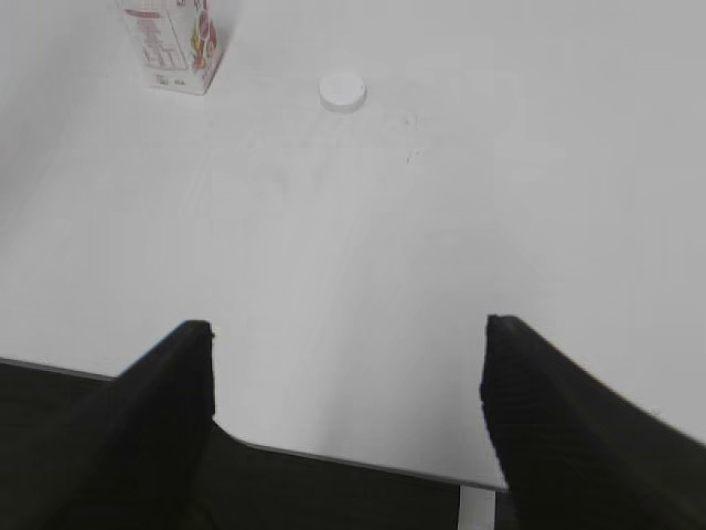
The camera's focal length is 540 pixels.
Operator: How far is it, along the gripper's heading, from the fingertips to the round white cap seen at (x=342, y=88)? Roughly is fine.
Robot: It's 384 mm.
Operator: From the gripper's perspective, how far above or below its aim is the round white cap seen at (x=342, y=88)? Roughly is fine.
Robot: Roughly 2 mm up.
